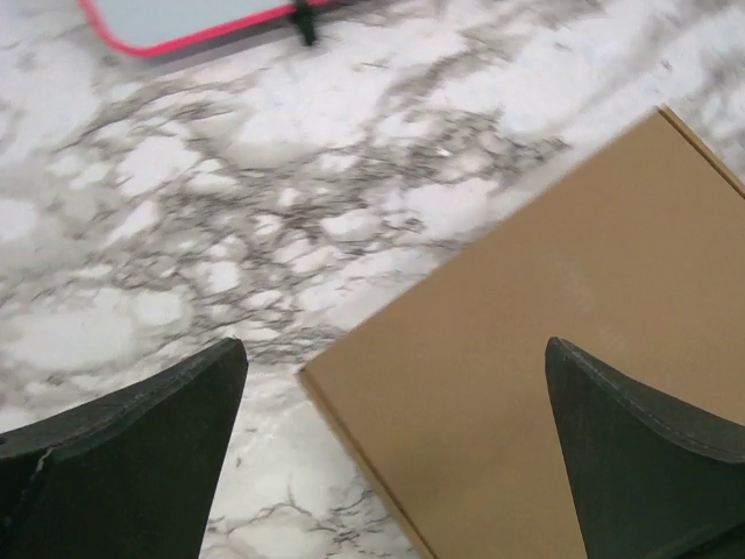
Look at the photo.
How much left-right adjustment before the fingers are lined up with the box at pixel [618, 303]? 113 mm to the right
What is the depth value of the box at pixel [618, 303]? 264 mm
